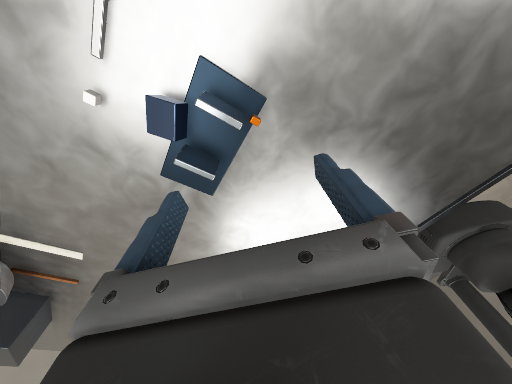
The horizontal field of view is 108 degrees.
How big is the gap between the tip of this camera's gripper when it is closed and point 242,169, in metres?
0.194

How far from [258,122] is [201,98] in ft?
0.250

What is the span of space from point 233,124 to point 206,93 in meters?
0.060

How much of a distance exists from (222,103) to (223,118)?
3.8cm

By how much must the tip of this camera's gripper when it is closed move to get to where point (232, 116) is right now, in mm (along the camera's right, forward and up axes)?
(-21, 76, 86)

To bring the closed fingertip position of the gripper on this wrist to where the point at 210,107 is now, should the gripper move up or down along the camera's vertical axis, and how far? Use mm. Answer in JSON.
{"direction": "up", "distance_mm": 92}

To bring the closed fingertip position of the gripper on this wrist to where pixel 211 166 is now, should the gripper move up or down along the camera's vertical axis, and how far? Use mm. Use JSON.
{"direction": "up", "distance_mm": 32}

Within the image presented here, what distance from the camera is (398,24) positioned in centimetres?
23.1

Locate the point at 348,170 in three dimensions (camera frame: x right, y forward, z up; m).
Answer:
(0.057, 0.115, 0.013)

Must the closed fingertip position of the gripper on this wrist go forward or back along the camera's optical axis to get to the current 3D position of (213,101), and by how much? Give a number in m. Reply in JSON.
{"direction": "forward", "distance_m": 0.080}

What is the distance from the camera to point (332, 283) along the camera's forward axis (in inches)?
2.05

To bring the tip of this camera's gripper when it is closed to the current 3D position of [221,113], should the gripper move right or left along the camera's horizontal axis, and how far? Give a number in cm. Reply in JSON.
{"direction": "left", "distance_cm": 3.4}

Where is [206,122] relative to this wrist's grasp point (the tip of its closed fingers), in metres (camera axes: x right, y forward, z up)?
(-0.067, 0.126, 0.097)

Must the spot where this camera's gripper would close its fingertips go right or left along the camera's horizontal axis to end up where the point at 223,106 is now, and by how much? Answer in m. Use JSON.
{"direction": "left", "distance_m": 0.035}

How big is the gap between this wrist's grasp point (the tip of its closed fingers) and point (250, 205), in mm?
246

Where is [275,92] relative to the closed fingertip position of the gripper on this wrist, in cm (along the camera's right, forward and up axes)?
(3.6, 11.6, 13.7)

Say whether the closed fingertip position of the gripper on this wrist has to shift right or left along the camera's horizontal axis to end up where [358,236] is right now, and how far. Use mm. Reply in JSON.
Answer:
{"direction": "right", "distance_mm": 41}

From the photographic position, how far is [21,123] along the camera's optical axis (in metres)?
0.281

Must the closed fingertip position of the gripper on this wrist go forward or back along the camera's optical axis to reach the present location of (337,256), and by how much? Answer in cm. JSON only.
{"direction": "back", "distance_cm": 9.6}

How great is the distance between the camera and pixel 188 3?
21.2 cm
